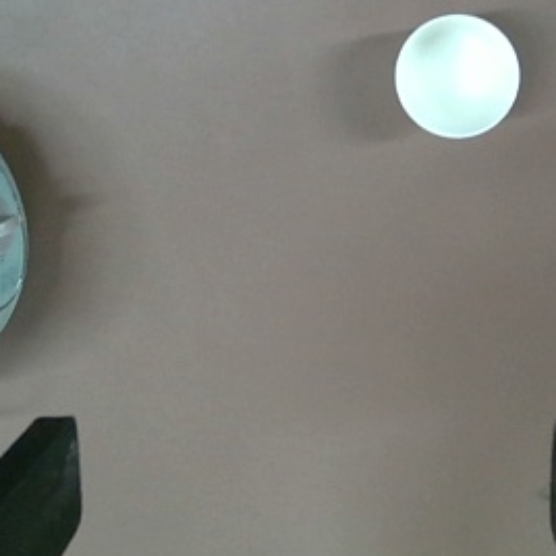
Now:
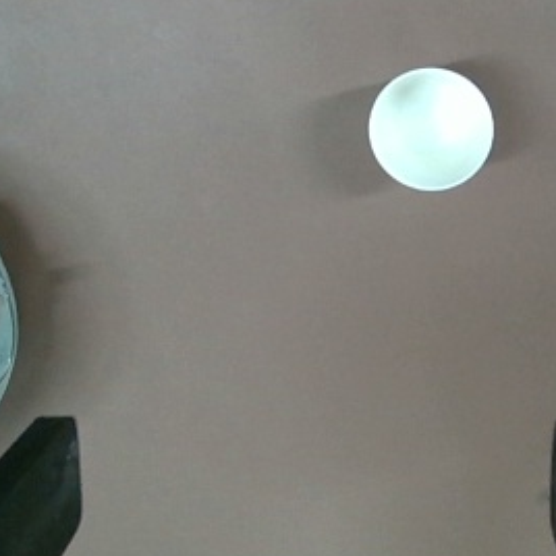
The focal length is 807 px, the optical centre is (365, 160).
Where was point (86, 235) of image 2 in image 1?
[100, 164]
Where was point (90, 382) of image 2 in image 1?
[96, 313]
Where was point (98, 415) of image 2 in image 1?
[102, 345]
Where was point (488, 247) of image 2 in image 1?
[501, 201]
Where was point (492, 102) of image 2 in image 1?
[520, 53]
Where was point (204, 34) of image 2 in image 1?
out of view
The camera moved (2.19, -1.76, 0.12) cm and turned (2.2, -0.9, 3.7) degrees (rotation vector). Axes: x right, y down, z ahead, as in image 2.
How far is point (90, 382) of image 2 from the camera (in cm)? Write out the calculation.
Match in image 1: (96, 313)
Lens distortion: small
Without the rotation = (96, 313) rotated by (-2.2, 0.9, -3.7) degrees = (119, 361)
Parallax in x = 119 - 90 = 29 px
Pixels from centre = 119 - 365 = -246 px
Depth = (focal length * move right - pixels from centre * move ahead) / parallax = (807 * 2.19 - (-246) * 0.12) / 29 = (1767.33 - (-29.52)) / 29 = 1796.85 / 29 = 62.0 cm
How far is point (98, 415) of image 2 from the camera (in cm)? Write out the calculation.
Match in image 1: (102, 345)
Lens distortion: small
Without the rotation = (102, 345) rotated by (-2.2, 0.9, -3.7) degrees = (127, 393)
Parallax in x = 127 - 98 = 29 px
Pixels from centre = 127 - 365 = -238 px
Depth = (focal length * move right - pixels from centre * move ahead) / parallax = (807 * 2.19 - (-238) * 0.12) / 29 = (1767.33 - (-28.56)) / 29 = 1795.89 / 29 = 61.9 cm
